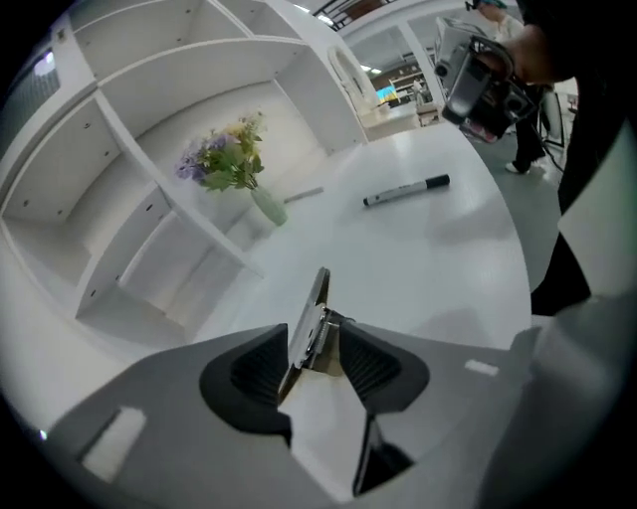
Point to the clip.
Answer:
(316, 298)

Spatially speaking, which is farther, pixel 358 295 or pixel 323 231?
pixel 323 231

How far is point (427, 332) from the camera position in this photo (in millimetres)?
99

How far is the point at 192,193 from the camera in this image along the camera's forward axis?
360 millimetres

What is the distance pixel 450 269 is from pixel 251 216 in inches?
20.87

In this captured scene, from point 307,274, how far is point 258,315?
0.106 m

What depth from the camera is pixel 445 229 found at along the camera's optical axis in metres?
0.146

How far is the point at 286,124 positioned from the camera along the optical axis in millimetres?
556

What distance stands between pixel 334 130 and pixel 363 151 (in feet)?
0.729

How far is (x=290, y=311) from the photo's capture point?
198 mm

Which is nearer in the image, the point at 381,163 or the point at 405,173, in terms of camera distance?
the point at 405,173

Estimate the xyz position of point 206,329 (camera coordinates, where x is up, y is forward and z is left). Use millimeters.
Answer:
(-179, 280, 251)

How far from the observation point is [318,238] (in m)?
0.280

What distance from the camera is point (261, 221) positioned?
508 mm

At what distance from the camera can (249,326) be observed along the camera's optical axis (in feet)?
0.723

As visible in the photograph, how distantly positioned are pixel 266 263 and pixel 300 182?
459mm

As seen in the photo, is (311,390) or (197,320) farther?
(197,320)

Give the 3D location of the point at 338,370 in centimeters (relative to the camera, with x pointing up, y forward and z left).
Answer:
(-10.7, 11.5, -2.1)

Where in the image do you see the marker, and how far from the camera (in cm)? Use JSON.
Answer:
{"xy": [405, 190], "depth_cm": 21.0}
